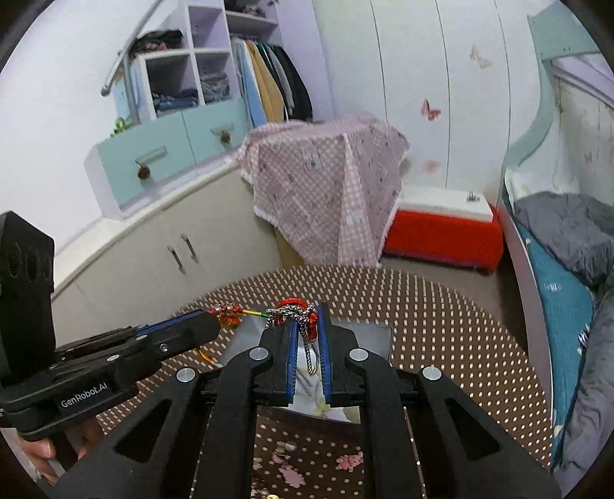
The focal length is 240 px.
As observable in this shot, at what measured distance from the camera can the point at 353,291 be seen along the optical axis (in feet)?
1.036

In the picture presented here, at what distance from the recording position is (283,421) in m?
0.179

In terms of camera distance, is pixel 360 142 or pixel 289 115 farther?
pixel 289 115

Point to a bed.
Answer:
(568, 268)

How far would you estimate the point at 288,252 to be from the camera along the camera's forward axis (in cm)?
121.3

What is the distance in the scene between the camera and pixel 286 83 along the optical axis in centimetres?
106.9

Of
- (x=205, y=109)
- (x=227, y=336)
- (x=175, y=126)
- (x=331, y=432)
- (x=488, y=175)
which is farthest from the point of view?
(x=488, y=175)

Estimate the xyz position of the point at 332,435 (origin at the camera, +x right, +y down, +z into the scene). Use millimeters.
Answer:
(24, 166, 168)

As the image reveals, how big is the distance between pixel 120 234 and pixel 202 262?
341 millimetres

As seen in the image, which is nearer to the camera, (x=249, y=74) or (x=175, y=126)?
(x=175, y=126)

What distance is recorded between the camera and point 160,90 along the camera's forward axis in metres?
0.713

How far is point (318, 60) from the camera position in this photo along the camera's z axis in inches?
42.98

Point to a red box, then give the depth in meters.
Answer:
(441, 238), 1.111 meters

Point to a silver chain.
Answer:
(307,345)

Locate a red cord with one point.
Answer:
(293,302)

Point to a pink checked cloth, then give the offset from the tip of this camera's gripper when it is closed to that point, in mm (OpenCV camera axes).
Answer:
(326, 184), offset (75, -283, 719)

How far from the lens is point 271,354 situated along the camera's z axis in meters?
0.077

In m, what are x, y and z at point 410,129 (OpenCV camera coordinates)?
(0.617, -0.718, 1.171)

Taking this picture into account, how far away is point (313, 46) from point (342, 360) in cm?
159.2

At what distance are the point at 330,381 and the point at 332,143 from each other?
0.806 m

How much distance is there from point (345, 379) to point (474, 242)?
129.6 cm

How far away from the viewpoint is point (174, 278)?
73.4 cm
